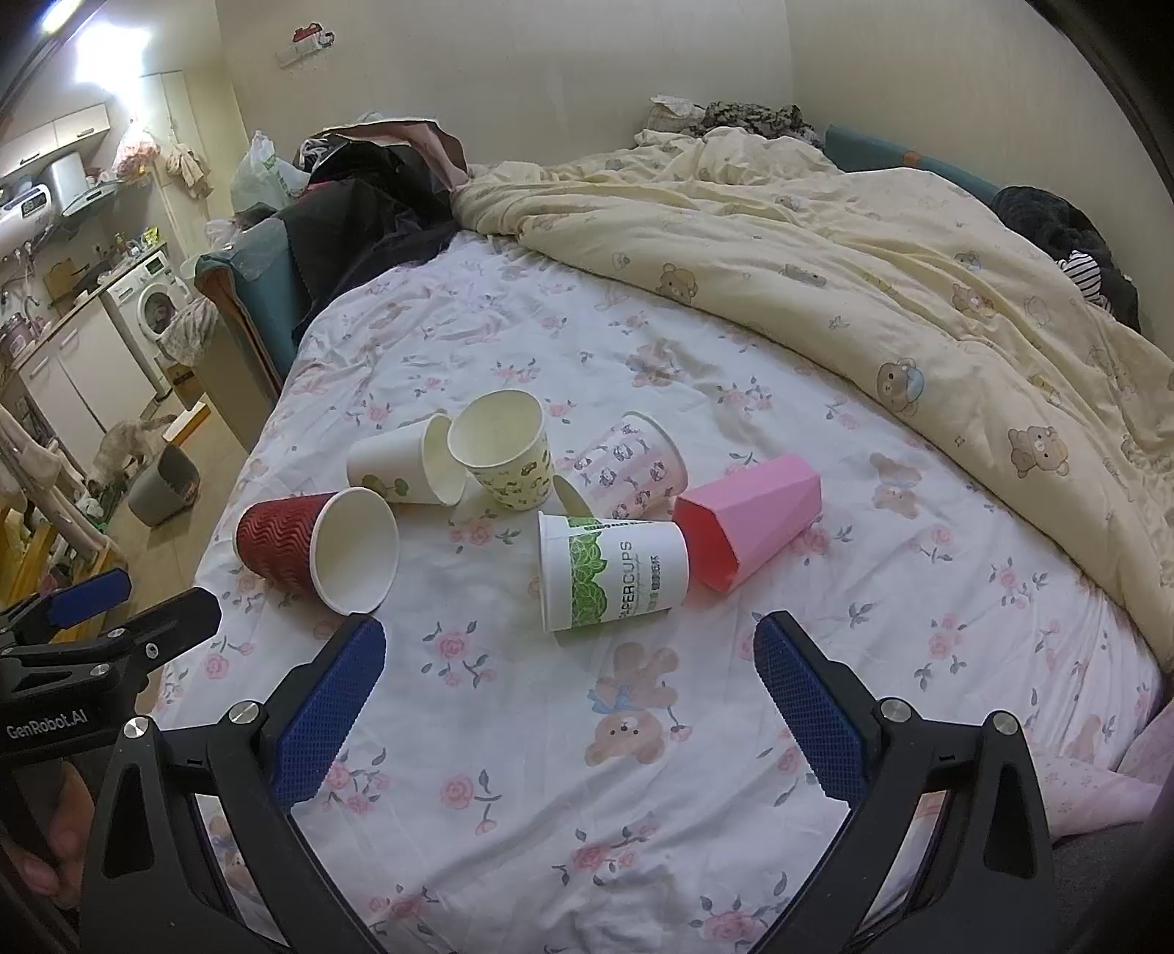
Question: Should the camera pan right to bring the red ribbed cup near [275, 531] to the centre of the shot?
Answer: No.

Question: Would nudging the camera leftward bring the red ribbed cup near [275, 531] closer to the middle of the view?
Answer: Yes.

Question: If the white cup near [409, 465] were knocked straight sideways toward the farther of the photo's left and right edges, which edge would it head for, right or left?
Answer: Right.

Question: If the picture stays fixed, which way must the frame move to put the white cup near [409, 465] in the centre, left or right?
Answer: Left.

